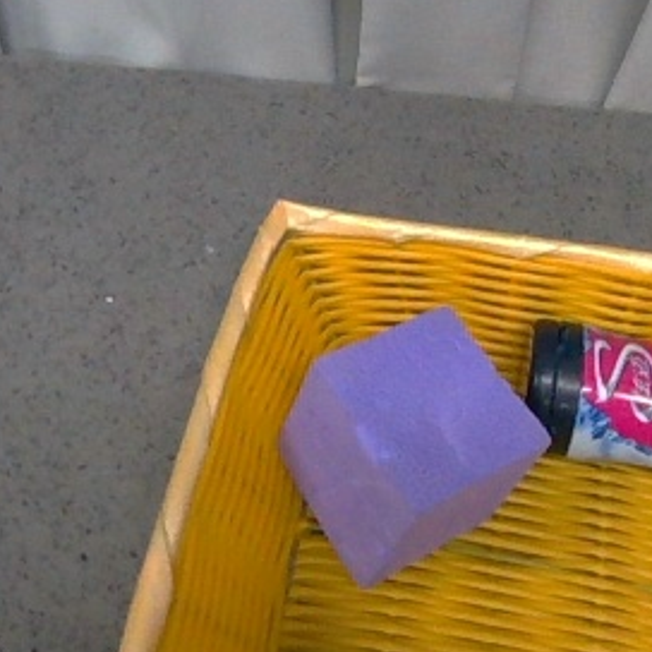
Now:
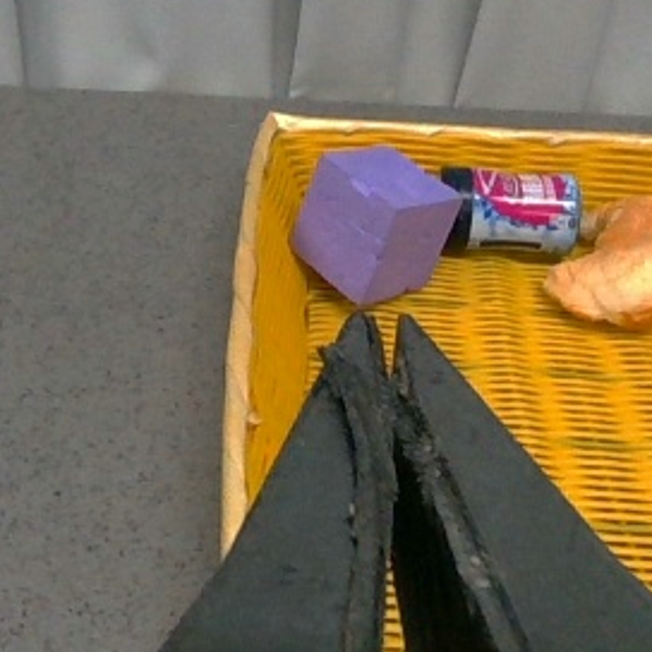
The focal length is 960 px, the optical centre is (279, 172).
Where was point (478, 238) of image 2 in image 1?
[581, 457]
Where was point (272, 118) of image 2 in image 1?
[282, 207]
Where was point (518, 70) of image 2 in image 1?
out of view
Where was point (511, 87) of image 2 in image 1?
out of view
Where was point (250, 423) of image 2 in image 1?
out of view
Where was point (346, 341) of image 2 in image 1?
on the gripper
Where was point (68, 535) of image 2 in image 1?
out of view
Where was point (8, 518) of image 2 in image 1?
out of view
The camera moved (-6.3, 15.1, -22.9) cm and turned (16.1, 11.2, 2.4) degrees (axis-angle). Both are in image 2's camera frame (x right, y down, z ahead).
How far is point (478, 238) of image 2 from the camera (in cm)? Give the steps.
In image 1: (581, 457)
Lens distortion: small
With the camera's turn undone = (581, 457) rotated by (-16.1, -11.2, -2.4) degrees = (427, 754)
Parallax in y = 754 − 238 = 516 px
Pixels from centre = 754 − 172 = 582 px
Depth = (focal length × move down − pixels from centre × move ahead) ÷ parallax = (960 × 15.1 − 582 × (-22.9)) ÷ 516 = (14496 − (-13327.8)) ÷ 516 = 27823.8 ÷ 516 = 53.9 cm
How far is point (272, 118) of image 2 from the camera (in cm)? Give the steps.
In image 1: (282, 207)
Lens distortion: small
With the camera's turn undone = (282, 207) rotated by (-16.1, -11.2, -2.4) degrees = (93, 496)
Parallax in y = 496 − 118 = 378 px
Pixels from centre = 496 − 172 = 324 px
Depth = (focal length × move down − pixels from centre × move ahead) ÷ parallax = (960 × 15.1 − 324 × (-22.9)) ÷ 378 = (14496 − (-7419.6)) ÷ 378 = 21915.6 ÷ 378 = 58.0 cm
